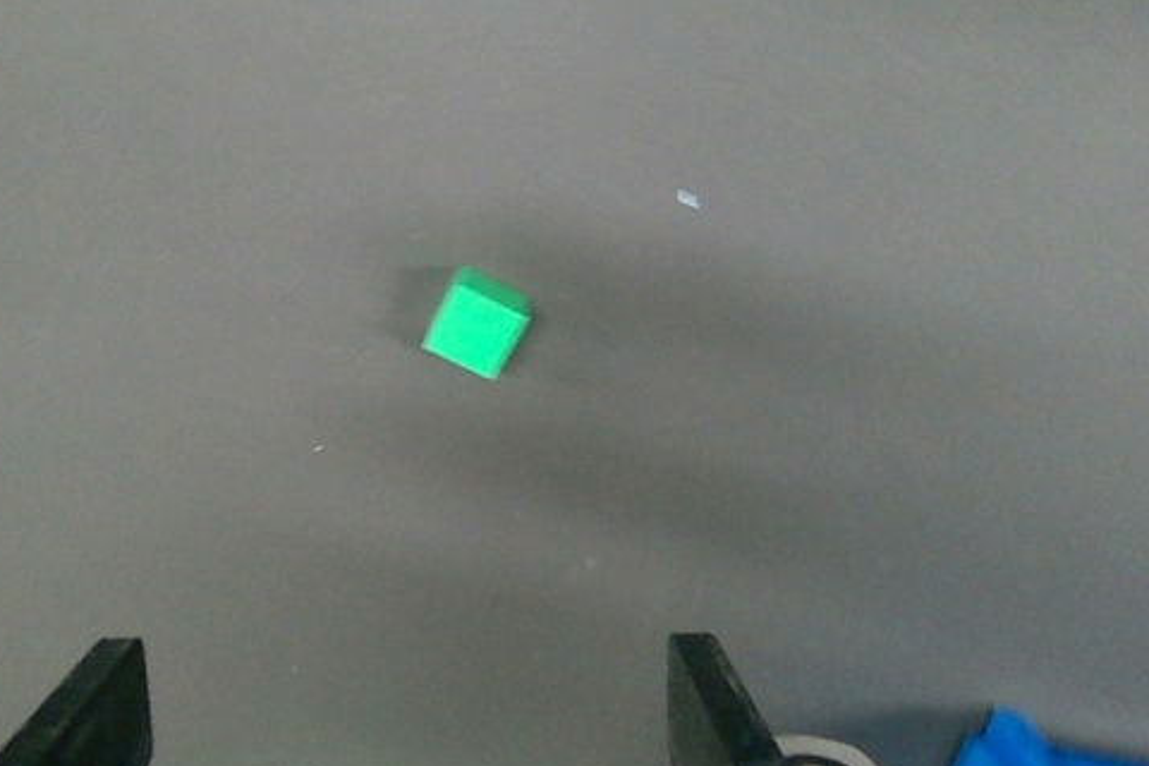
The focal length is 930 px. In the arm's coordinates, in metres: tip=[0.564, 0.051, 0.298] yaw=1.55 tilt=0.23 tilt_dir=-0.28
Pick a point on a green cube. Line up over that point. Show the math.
Green cube: at (479, 321)
Going straight down, the gripper lands at: (482, 300)
Gap right in the picture ≈ -0.001 m
Gap up in the picture ≈ -0.010 m
Picture right, in the arm's axes = (cos(yaw), sin(yaw)) = (cos(1.55), sin(1.55)) = (0.021, 1.000)
Picture up, in the arm's axes = (-sin(yaw), cos(yaw)) = (-1.000, 0.021)
Move = gap right * picture right + gap up * picture up = -0.001 * (0.021, 1.000) + (-0.010) * (-1.000, 0.021) = (0.010, -0.001) m
Target = tip + move = (0.564, 0.051) + (0.010, -0.001) = (0.574, 0.050) m
Length of the move = sqrt(0.010^2 + (-0.001)^2) = 0.010 m
Lined up before moving (within 0.02 m)? 0.010 < 0.02, so yes
